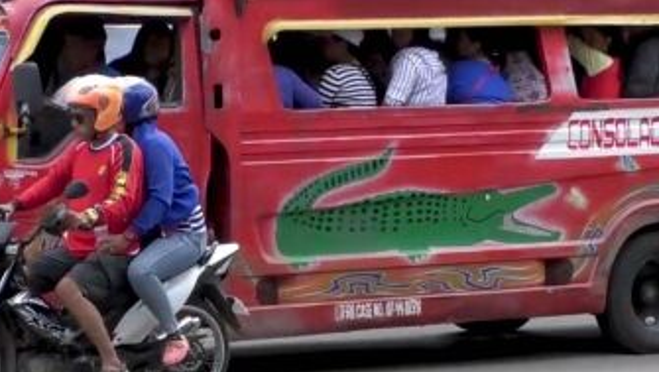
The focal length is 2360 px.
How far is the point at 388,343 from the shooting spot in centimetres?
1397

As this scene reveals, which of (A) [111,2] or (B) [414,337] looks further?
(B) [414,337]

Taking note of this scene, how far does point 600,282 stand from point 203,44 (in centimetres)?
274

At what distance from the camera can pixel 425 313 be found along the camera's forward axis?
41.0 feet

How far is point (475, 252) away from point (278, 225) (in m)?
1.18

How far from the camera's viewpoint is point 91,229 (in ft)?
35.9

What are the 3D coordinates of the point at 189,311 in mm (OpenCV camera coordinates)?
(-671, 605, 11308)

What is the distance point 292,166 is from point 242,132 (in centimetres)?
33

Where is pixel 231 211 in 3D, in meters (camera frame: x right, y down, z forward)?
(-0.50, 0.13, 11.94)

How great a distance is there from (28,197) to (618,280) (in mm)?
3802

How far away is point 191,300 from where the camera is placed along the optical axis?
37.3ft

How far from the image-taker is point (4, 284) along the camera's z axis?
1086 cm

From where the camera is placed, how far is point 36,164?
451 inches

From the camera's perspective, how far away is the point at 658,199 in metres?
13.2

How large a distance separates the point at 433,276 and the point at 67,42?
2.30 meters

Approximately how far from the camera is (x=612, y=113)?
1298cm

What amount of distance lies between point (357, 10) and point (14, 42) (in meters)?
1.85

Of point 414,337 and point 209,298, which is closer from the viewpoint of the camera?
point 209,298

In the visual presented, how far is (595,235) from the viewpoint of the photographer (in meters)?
13.0

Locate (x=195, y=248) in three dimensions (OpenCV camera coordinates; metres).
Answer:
(-0.63, 0.30, 11.18)
